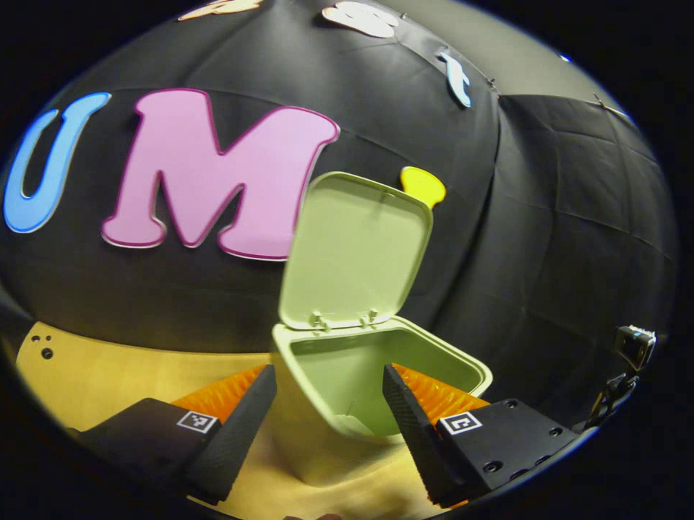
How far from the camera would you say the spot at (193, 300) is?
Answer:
354 mm.
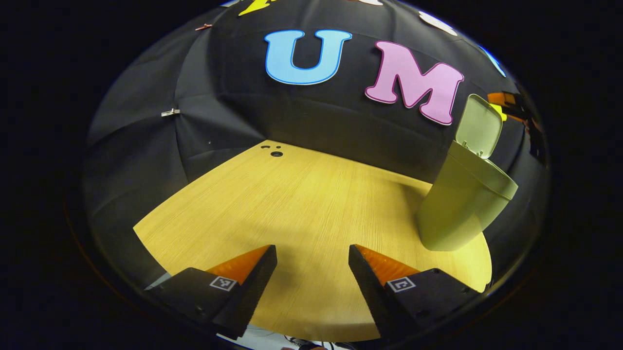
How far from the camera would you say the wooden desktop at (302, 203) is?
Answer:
422 mm.
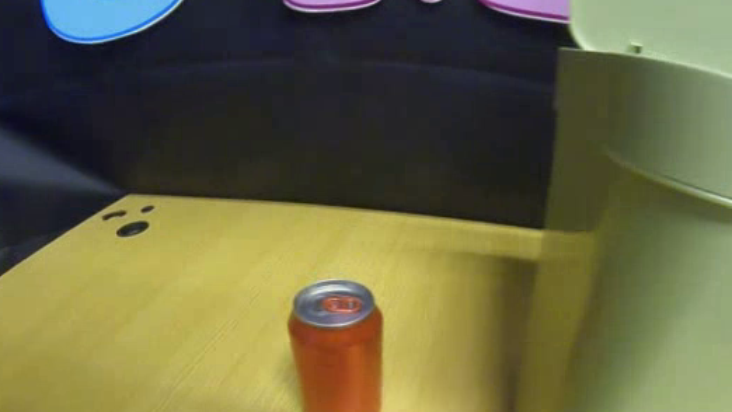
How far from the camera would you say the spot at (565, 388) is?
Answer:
185 mm.
